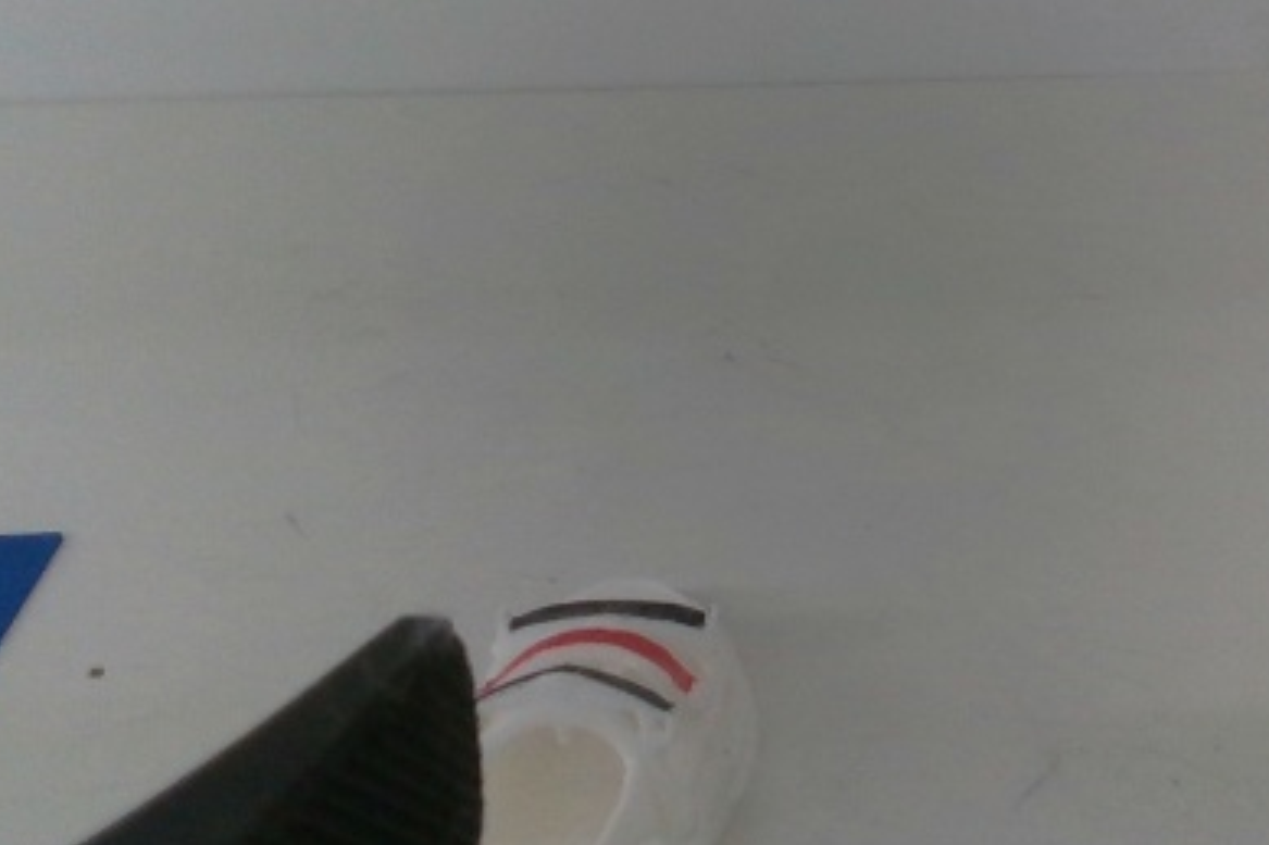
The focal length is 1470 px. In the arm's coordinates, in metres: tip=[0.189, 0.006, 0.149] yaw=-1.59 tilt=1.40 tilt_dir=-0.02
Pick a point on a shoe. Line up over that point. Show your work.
Shoe: at (611, 693)
Going straight down, the gripper lands: below the image
Error right in the image ≈ -0.048 m
Error up in the image ≈ 0.105 m
Image right, in the arm's axes = (cos(yaw), sin(yaw)) = (cos(-1.59), sin(-1.59)) = (-0.019, -1.000)
Image up, in the arm's axes = (-sin(yaw), cos(yaw)) = (1.000, -0.019)
Move = error right × image right + error up × image up = -0.048 × (-0.019, -1.000) + 0.105 × (1.000, -0.019) = (0.106, 0.046) m
Target = tip + move = (0.189, 0.006) + (0.106, 0.046) = (0.295, 0.052) m
Length of the move = √(0.106² + 0.046²) = 0.116 m
Lined up to begin with (within 0.02 m)? 0.116 ≥ 0.02, so no
